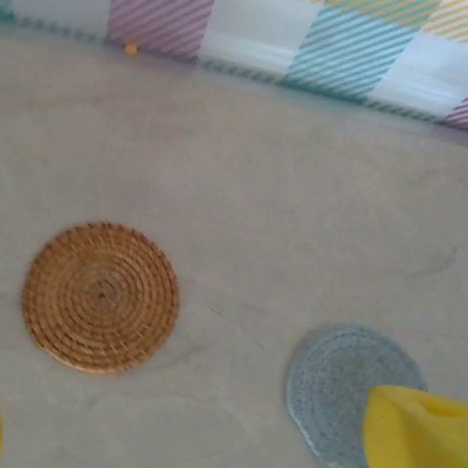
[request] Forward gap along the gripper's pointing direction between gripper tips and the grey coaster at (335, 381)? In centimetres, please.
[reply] about 19.6 cm
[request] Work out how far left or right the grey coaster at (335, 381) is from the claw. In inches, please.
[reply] right: 4.4 in
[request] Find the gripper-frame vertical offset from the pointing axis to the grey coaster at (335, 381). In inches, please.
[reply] down: 7.1 in
